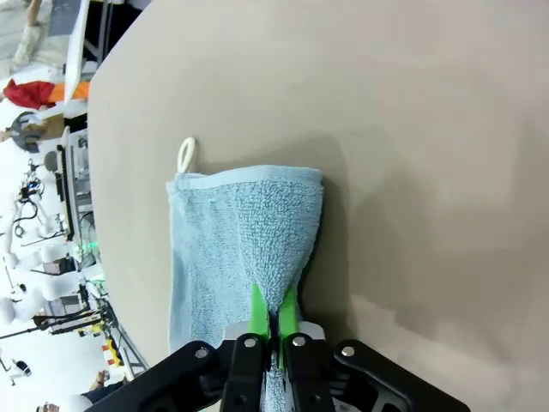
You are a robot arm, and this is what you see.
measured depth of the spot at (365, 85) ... 0.126 m
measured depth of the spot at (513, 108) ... 0.082 m
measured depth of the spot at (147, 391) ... 0.084 m
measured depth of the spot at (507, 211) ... 0.091 m
